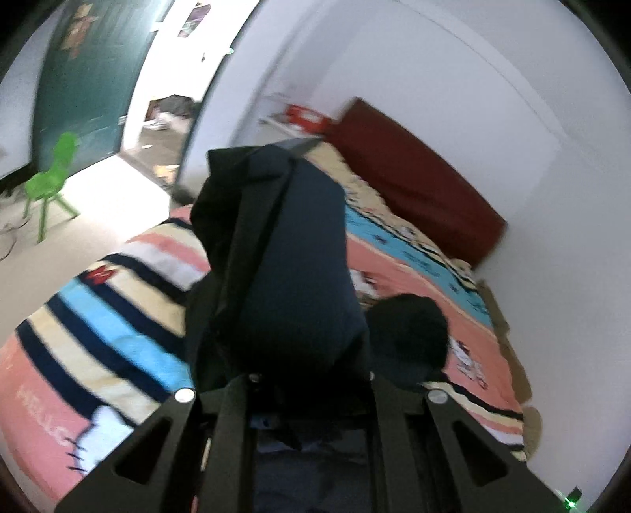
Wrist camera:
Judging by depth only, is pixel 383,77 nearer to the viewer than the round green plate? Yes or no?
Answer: I don't see the round green plate anywhere in the frame.
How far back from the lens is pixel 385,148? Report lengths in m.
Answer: 1.40 m.
